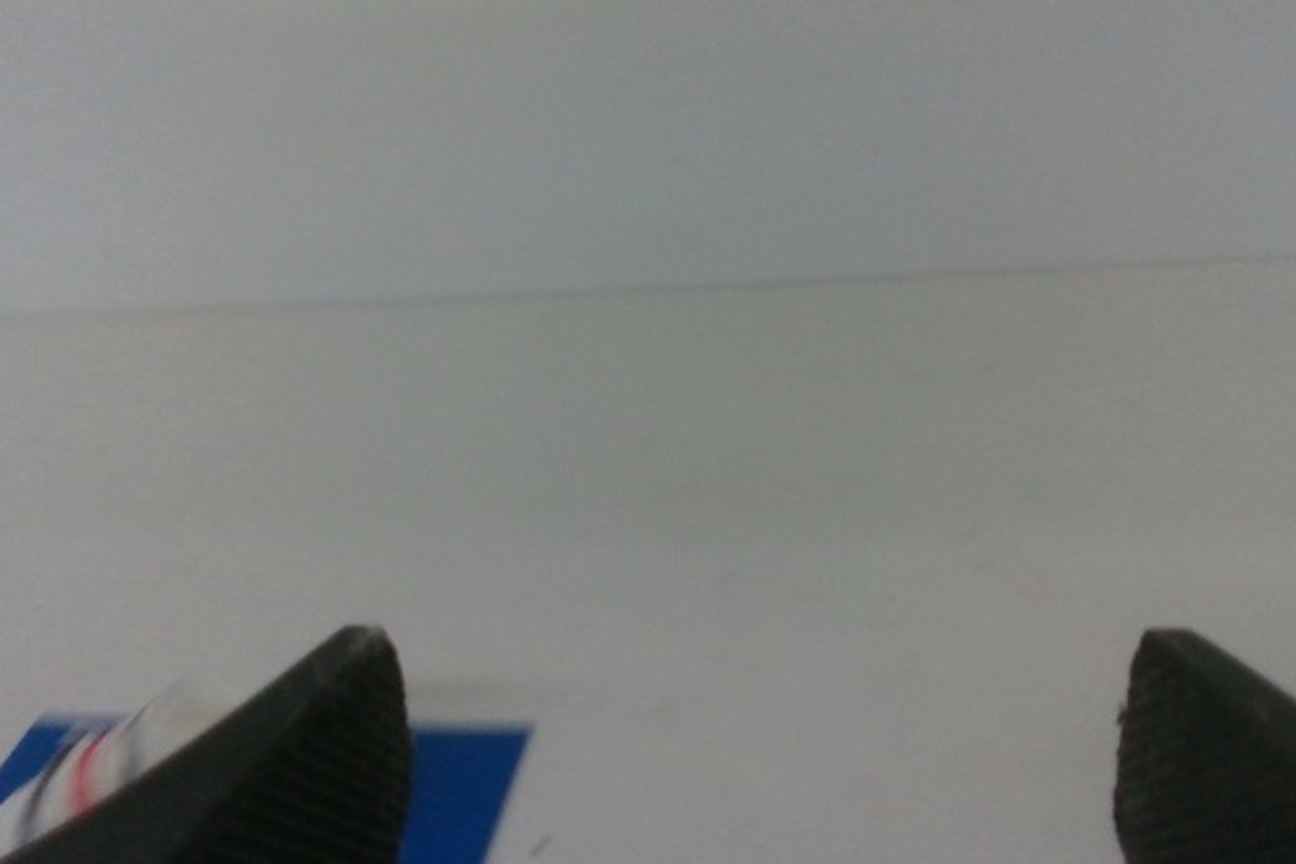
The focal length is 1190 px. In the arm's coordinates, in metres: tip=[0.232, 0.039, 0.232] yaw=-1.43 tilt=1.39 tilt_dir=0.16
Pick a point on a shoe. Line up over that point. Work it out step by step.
Shoe: pixel (133, 744)
Spot straight below the gripper: below the picture
Error right in the picture ≈ -0.211 m
Error up in the picture ≈ 0.178 m
Picture right, in the arm's axes = (cos(yaw), sin(yaw)) = (cos(-1.43), sin(-1.43)) = (0.140, -0.990)
Picture up, in the arm's axes = (-sin(yaw), cos(yaw)) = (0.990, 0.140)
Move = error right * picture right + error up * picture up = -0.211 * (0.140, -0.990) + 0.178 * (0.990, 0.140) = (0.147, 0.234) m
New position = tip + move = (0.232, 0.039) + (0.147, 0.234) = (0.379, 0.273) m
Distance to move = sqrt(0.147^2 + 0.234^2) = 0.276 m
Lined up before moving (within 0.02 m)? 0.276 >= 0.02, so no
